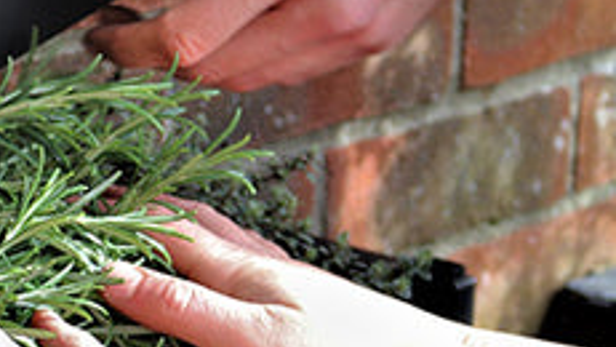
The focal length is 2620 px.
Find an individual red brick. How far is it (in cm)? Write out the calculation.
Position in the image: (452, 174)
Opposite edges: (329, 212), (572, 137)
Size in the image = sqrt((572 - 329)^2 + (212 - 137)^2) = 254 px
Physical size: about 15.8 cm
Depth = focal length * physical size / size in the image = 2620 * 15.8 / 254 = 163.0 cm
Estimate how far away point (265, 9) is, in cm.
126.2
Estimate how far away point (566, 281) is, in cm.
173.7
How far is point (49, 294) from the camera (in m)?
1.061
